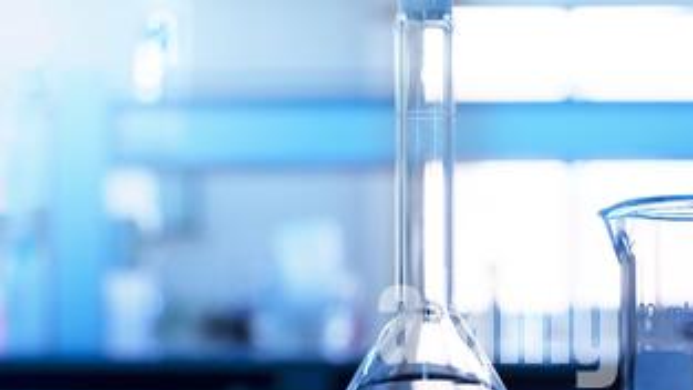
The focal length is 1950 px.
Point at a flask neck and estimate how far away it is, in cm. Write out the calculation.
Position in the image: (423, 156)
Endpoints: (423, 14), (426, 302)
Size in pixels = √((426 − 423)² + (302 − 14)²) = 288 px
Real size ≈ 6.7 cm
Distance from the camera = focal length × real size / size in pixels = 1950 × 6.7 / 288 = 45.4 cm
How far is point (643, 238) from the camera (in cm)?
47.3
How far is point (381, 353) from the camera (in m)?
0.47
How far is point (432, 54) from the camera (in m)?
0.45
